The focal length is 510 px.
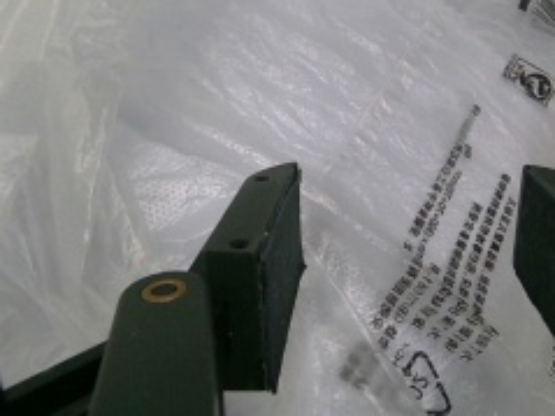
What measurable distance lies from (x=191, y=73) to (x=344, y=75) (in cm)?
4.8

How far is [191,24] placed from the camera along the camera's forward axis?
0.159m

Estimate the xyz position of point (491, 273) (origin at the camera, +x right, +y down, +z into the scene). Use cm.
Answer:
(6.3, 1.9, 14.2)

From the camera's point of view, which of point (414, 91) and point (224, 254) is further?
point (414, 91)

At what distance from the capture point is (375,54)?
169 mm

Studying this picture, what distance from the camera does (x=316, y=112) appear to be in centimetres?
15.4

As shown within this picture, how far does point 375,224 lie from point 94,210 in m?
0.072

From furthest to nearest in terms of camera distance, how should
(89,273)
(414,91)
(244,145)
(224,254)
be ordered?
(414,91)
(244,145)
(89,273)
(224,254)

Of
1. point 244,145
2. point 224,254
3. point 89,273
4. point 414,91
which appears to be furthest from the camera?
point 414,91

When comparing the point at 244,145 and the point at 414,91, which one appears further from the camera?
the point at 414,91

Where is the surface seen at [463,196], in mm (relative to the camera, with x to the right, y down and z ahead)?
(59, -4, 153)

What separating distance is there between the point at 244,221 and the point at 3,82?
0.088 meters

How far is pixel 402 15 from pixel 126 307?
0.503 feet

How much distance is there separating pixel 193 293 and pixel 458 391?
0.088 m

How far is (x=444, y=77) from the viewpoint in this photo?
17.2cm

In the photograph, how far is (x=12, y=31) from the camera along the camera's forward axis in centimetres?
14.2

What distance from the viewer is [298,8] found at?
0.170 metres

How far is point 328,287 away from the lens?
0.427 feet

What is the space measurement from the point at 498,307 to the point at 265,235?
90mm

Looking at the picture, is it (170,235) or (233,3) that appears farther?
(233,3)

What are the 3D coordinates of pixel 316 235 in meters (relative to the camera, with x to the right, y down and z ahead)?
(0.011, 0.007, 0.136)

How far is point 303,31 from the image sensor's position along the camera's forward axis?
16.6cm

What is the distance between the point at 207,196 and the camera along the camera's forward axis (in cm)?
13.1
